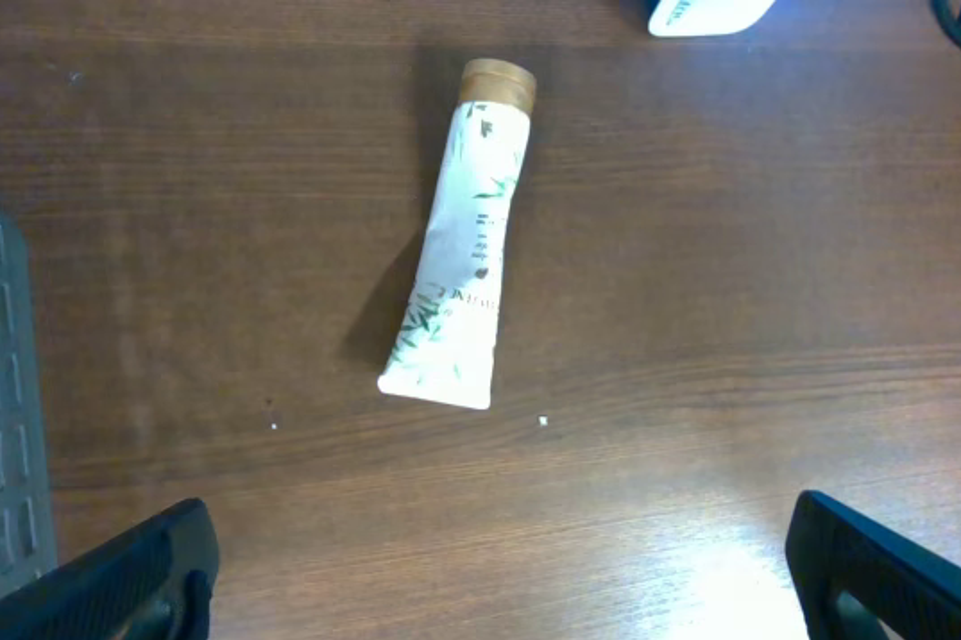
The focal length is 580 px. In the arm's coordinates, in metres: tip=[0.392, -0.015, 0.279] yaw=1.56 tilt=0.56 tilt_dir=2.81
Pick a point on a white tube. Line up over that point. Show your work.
White tube: at (439, 369)
Spot straight below the gripper: (417, 406)
Gap right in the image: about 0.012 m
Gap up in the image: about 0.025 m
Image right, in the arm's axes = (cos(yaw), sin(yaw)) = (cos(1.56), sin(1.56)) = (0.011, 1.000)
Image up, in the arm's axes = (-sin(yaw), cos(yaw)) = (-1.000, 0.011)
Move = gap right * image right + gap up * image up = 0.012 * (0.011, 1.000) + 0.025 * (-1.000, 0.011) = (-0.025, 0.012) m
New position = tip + move = (0.392, -0.015) + (-0.025, 0.012) = (0.367, -0.003) m
Distance to move = sqrt((-0.025)^2 + 0.012^2) = 0.028 m
Already lined up (within 0.02 m)? 0.028 >= 0.02, so no
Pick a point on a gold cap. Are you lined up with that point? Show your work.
Gold cap: at (498, 81)
Spot straight below the gripper: (417, 406)
Gap right in the image: about 0.042 m
Gap up in the image: about 0.197 m
Image right, in the arm's axes = (cos(yaw), sin(yaw)) = (cos(1.56), sin(1.56)) = (0.011, 1.000)
Image up, in the arm's axes = (-sin(yaw), cos(yaw)) = (-1.000, 0.011)
Move = gap right * image right + gap up * image up = 0.042 * (0.011, 1.000) + 0.197 * (-1.000, 0.011) = (-0.197, 0.044) m
New position = tip + move = (0.392, -0.015) + (-0.197, 0.044) = (0.195, 0.029) m
Distance to move = sqrt((-0.197)^2 + 0.044^2) = 0.202 m
Lined up (within 0.02 m)? 0.202 >= 0.02, so no
